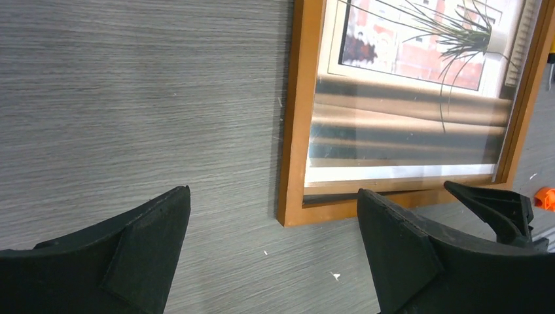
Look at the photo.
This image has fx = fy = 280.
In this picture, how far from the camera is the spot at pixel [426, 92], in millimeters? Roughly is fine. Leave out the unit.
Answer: 369
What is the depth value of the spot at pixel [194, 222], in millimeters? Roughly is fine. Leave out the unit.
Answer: 274
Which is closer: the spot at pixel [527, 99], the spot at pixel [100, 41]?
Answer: spot at pixel [100, 41]
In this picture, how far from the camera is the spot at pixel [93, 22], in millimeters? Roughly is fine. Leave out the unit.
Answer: 205
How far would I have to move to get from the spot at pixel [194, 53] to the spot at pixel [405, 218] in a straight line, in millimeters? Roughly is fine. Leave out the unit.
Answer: 214
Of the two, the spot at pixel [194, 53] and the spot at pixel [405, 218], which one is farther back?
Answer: spot at pixel [194, 53]
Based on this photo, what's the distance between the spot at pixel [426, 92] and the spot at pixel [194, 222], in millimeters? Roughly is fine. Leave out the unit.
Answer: 328
